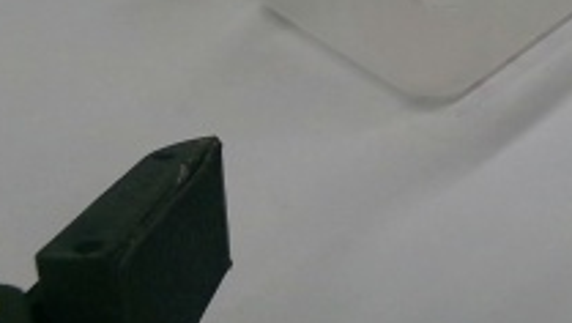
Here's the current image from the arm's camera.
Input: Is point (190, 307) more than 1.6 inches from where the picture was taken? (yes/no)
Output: yes
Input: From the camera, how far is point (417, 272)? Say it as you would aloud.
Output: seven inches
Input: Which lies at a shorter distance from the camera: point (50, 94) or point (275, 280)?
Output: point (275, 280)
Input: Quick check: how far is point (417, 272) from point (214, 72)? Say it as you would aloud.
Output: five inches
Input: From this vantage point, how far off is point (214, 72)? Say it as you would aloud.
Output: eleven inches
